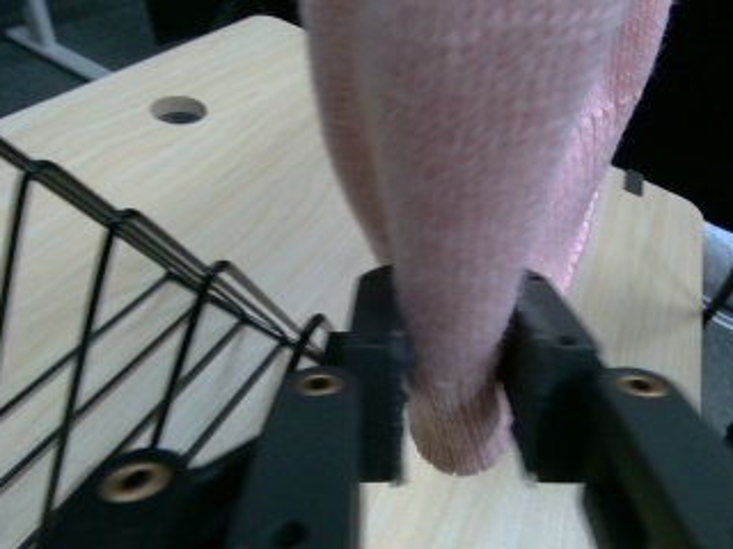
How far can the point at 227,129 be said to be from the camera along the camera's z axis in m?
0.482

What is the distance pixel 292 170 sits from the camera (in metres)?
0.458

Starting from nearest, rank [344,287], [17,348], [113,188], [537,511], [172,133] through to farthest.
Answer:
1. [537,511]
2. [17,348]
3. [344,287]
4. [113,188]
5. [172,133]

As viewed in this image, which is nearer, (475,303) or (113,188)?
(475,303)

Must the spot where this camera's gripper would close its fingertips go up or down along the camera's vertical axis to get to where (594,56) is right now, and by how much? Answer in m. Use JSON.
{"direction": "up", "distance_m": 0.034}

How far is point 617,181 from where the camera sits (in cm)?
53.7

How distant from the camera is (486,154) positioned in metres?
0.065

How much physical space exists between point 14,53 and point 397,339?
203.5 cm

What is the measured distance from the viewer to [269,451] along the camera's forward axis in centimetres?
5.9

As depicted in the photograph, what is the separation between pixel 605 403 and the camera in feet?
0.219

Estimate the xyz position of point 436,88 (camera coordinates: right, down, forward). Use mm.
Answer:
(9, -23, 61)

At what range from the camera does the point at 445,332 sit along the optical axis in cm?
8.6

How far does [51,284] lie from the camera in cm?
34.0

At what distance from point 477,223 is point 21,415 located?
0.303 metres

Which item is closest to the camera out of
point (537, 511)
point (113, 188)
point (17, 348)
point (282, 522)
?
point (282, 522)

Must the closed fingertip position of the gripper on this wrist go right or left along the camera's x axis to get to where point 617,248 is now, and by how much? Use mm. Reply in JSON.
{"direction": "right", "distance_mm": 223}

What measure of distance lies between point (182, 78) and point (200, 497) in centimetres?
54.6

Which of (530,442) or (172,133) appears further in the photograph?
(172,133)

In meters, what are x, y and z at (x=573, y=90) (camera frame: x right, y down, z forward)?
(0.026, -0.023, 0.061)

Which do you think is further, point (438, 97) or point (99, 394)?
point (99, 394)

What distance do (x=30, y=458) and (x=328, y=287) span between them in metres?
0.198

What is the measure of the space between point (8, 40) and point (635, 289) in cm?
202.2

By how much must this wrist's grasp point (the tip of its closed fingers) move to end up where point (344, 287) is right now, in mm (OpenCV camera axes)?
(-34, 2, 265)

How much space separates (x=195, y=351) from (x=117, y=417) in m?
0.056

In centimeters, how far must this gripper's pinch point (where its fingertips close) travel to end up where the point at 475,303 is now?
3.1

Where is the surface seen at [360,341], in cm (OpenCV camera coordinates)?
(-0.1, 1.1, 7.9)

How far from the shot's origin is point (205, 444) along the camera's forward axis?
0.284m
